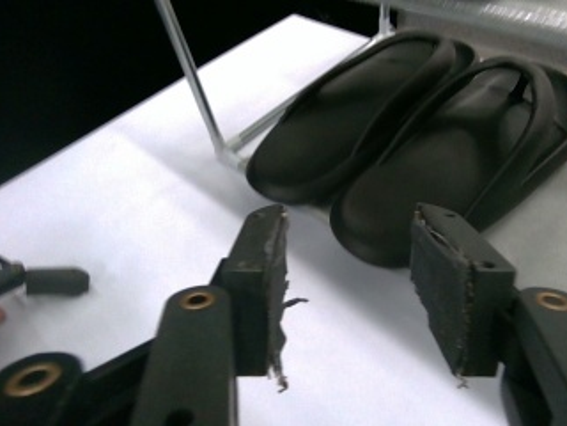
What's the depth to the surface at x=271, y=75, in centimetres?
About 46.4 cm
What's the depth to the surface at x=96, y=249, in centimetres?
About 34.2 cm
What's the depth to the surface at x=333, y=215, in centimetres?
About 27.3 cm
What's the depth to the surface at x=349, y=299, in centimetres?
About 26.5 cm
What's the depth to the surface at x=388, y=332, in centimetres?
About 24.5 cm
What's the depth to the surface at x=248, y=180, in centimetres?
About 31.5 cm
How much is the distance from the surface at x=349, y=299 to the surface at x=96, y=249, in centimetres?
About 22.1 cm
